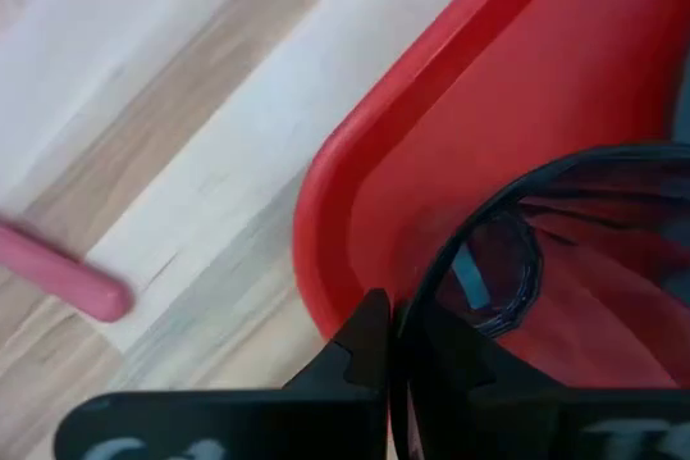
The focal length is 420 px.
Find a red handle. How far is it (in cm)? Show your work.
Position in the image: (76, 282)
Endpoints: (24, 276), (41, 243)
Size in the image = sqrt((41 - 24)^2 + (276 - 243)^2) = 37 px
Real size: about 1.6 cm
Depth = focal length * real size / size in the image = 420 * 1.6 / 37 = 18.2 cm
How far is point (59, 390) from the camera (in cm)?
19.9
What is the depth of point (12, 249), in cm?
18.6
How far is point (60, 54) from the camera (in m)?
0.179
